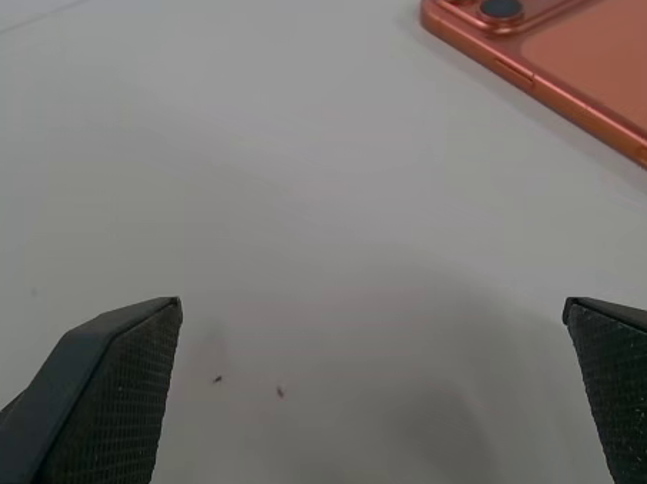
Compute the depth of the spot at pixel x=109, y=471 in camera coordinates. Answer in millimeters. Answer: Depth: 68 millimeters.
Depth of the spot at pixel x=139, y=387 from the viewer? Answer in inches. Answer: That's 3.1 inches.
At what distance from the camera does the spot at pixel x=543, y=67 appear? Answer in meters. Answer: 0.179 meters or so.
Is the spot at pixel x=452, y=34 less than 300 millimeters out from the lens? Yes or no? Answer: Yes.
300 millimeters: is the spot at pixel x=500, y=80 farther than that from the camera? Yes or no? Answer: No.
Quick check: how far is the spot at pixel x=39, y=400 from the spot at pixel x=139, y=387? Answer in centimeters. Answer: They're about 1.8 centimeters apart.
